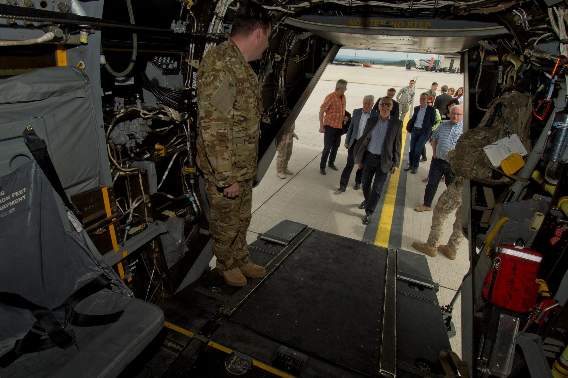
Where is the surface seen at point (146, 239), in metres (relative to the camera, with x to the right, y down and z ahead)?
(-1.04, 0.38, 2.30)

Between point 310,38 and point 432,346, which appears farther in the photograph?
point 310,38

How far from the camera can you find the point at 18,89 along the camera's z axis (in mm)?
1287

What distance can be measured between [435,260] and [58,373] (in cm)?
419

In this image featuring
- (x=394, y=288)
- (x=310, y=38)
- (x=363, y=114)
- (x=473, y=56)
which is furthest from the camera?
(x=363, y=114)

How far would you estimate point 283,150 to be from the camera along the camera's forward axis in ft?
20.9

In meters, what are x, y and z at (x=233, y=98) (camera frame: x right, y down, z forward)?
(-0.35, -0.61, 2.06)

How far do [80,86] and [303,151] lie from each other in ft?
22.8

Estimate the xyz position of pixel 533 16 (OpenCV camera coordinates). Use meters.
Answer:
(1.84, -1.27, 2.24)

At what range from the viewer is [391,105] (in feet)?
14.8

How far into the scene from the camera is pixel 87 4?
5.03ft

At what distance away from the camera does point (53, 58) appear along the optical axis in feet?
5.04

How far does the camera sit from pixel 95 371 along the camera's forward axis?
4.10 ft

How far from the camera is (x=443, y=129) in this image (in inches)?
183

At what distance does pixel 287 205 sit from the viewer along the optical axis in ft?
17.6

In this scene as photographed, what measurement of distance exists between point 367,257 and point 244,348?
1721 millimetres

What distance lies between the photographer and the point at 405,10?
2.94m

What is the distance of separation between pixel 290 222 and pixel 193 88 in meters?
2.01

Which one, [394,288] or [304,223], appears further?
[304,223]

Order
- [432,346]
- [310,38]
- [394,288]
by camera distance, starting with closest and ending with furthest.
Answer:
1. [432,346]
2. [394,288]
3. [310,38]

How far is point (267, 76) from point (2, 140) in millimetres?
2878

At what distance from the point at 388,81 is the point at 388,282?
22.3 meters

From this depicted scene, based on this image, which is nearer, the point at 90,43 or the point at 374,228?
the point at 90,43
